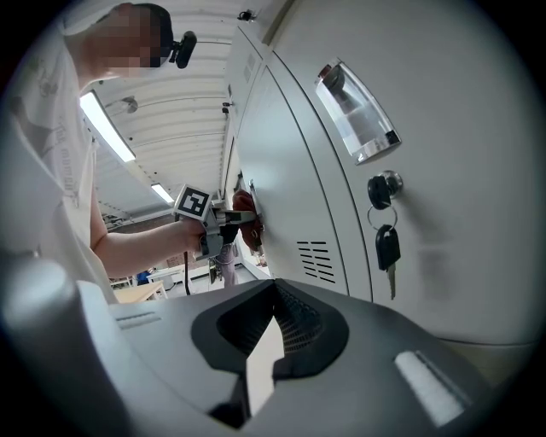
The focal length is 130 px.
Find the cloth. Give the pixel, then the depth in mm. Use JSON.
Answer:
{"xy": [245, 205], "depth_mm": 329}

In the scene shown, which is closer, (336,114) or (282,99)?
(336,114)

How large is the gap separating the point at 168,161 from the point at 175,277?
312.3 cm

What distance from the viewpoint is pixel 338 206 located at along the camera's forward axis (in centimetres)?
12.5

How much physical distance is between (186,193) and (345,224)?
0.284 meters

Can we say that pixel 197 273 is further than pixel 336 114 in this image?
Yes

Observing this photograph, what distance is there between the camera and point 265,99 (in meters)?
0.187

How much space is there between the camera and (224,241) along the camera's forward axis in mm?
328

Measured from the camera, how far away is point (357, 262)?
116mm

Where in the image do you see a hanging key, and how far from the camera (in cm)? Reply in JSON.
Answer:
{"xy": [388, 247], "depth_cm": 6.1}

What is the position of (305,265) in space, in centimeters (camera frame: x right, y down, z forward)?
(5.2, 8.1, 20.2)

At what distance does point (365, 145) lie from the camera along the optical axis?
0.274ft

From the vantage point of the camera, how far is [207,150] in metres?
2.223

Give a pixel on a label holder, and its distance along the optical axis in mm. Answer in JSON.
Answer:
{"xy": [357, 111], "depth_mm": 79}

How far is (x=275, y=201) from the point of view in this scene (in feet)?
0.792

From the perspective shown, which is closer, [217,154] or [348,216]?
[348,216]

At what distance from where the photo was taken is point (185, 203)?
0.231m

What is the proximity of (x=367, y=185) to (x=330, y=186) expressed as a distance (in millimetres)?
40

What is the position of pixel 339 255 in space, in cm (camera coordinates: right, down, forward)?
(7.4, 4.5, 13.6)
